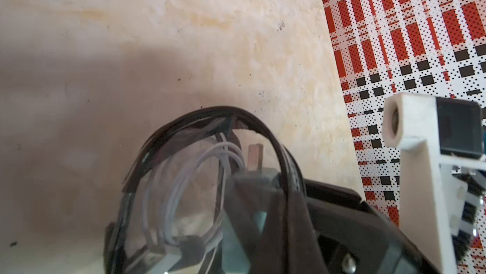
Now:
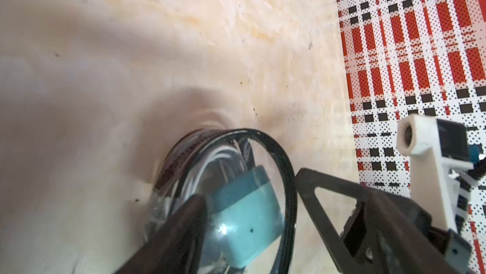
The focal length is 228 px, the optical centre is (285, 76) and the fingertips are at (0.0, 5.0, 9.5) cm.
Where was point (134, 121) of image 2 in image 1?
[2, 148]
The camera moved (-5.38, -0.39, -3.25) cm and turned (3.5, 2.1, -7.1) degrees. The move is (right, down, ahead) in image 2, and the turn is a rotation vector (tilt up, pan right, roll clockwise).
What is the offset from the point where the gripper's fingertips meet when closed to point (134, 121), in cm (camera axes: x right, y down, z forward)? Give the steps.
Same point in image 1: (2, 148)
Lens distortion: small
Corrected for the turn = (2, 148) rotated by (-3.5, -2.1, 7.1) degrees = (-34, 129)
Parallax in x = -34 - 134 = -168 px
Pixels from centre = -34 - 285 = -319 px
Depth = (focal length * move right - pixels from centre * move ahead) / parallax = (228 * (-5.38) - (-319) * (-3.25)) / (-168) = (-1226.64 - 1036.75) / (-168) = -2263.39 / (-168) = 13.5 cm
Right of the camera: about -9.0 cm
Down from the camera: about 2.5 cm
Offset = (right, down, depth) - fingertips = (-9.0, 2.5, 13.5) - (0.0, 5.0, 9.5) = (-9.0, -2.5, 4.0) cm
Between the fingers? no
